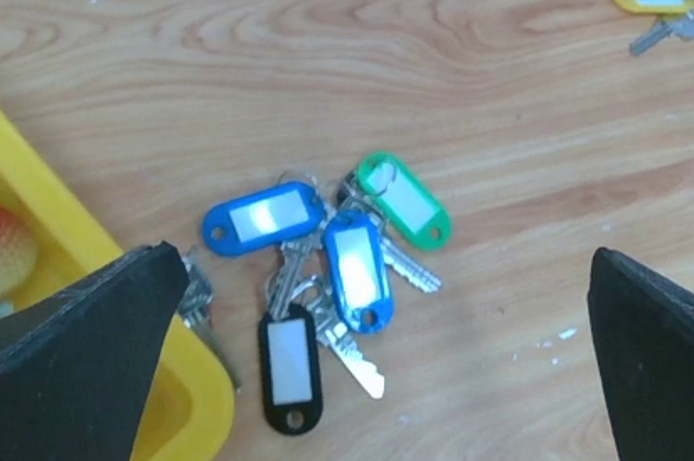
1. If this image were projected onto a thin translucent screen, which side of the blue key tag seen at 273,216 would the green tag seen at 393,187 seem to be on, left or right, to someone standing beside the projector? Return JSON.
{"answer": "right"}
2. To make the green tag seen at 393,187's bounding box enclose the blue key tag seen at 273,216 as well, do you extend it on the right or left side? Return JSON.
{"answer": "left"}
